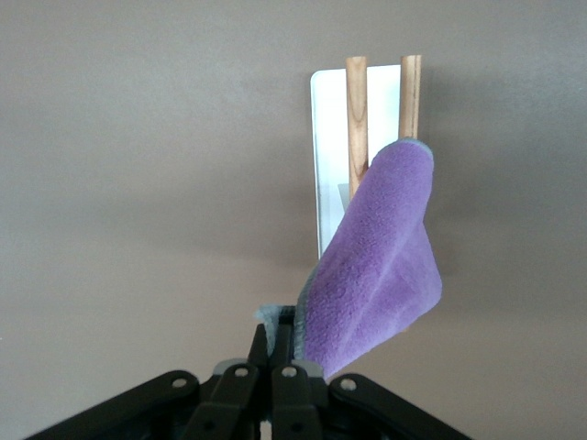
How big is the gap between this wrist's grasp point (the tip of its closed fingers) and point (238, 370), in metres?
0.049

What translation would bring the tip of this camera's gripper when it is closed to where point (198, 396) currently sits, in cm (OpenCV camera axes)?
(-2.0, -0.9, -5.5)

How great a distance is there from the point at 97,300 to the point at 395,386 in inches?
16.50

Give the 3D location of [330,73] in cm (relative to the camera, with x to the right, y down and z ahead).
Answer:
(3.4, -15.0, 35.4)

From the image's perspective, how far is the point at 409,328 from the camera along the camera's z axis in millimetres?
449

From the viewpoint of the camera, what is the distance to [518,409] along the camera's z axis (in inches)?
18.75

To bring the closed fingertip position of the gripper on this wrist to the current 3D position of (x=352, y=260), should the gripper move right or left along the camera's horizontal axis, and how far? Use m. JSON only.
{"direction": "right", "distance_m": 0.040}

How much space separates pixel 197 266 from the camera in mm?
444

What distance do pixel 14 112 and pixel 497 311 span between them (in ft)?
2.002

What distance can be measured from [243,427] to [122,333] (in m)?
0.465

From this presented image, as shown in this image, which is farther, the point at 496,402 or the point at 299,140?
the point at 496,402

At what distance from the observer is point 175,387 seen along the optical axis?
0.349 feet

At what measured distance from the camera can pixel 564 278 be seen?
1.344ft

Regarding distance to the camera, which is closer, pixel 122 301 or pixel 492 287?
pixel 492 287

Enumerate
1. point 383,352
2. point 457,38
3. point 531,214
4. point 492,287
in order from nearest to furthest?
point 457,38
point 531,214
point 492,287
point 383,352

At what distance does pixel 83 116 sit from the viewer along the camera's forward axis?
392 mm

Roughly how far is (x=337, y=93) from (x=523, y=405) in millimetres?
475

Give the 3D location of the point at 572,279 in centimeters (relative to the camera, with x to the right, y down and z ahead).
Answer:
(32.1, 6.4, 40.9)

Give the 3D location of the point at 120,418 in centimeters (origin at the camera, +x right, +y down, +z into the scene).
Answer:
(-4.6, 5.1, 9.3)

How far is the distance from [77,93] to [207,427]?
417mm

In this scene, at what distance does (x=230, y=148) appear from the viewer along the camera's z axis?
39.1 cm

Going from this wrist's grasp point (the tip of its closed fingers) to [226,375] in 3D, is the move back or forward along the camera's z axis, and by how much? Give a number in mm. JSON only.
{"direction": "back", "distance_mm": 48}

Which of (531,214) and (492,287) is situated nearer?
(531,214)

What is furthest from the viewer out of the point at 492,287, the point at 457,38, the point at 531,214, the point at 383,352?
the point at 383,352

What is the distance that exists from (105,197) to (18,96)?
0.454ft

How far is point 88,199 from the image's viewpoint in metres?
0.425

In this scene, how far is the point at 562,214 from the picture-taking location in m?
0.386
